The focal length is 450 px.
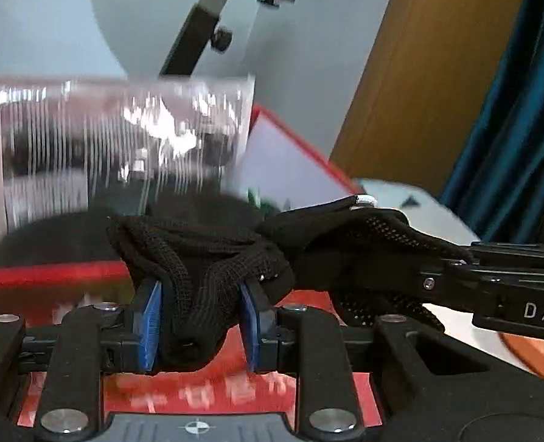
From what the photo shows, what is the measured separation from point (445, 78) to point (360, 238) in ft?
2.498

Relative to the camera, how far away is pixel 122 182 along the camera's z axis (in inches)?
14.70

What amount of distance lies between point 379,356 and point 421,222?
0.627 m

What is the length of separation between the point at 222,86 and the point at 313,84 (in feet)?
2.029

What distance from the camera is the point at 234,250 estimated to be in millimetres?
165

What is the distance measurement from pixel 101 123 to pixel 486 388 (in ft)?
1.131

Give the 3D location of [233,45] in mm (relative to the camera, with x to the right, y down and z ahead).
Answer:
(-101, -507, 1247)

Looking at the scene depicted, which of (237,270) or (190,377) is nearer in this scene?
(237,270)

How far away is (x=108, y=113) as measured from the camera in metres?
0.347

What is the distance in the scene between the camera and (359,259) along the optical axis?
0.203 m

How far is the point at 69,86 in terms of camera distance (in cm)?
32.0

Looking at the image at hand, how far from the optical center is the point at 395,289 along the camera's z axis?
0.648 feet

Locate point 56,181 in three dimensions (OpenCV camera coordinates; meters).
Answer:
(-0.172, -0.030, 0.336)

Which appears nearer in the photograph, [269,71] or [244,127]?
[244,127]

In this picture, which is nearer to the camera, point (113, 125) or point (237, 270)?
point (237, 270)

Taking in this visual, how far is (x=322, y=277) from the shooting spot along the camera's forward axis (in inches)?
7.92

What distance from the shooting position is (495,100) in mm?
935
